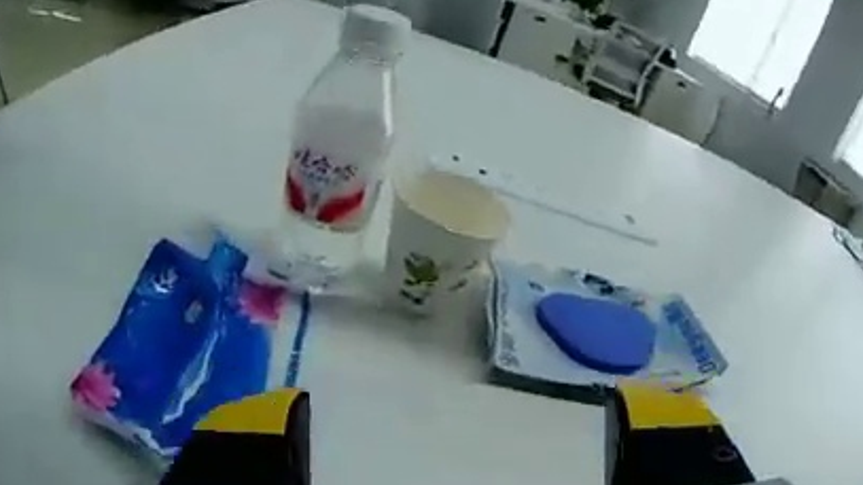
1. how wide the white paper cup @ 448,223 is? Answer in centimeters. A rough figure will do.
6 centimeters
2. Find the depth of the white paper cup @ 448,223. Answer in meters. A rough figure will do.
0.25 meters
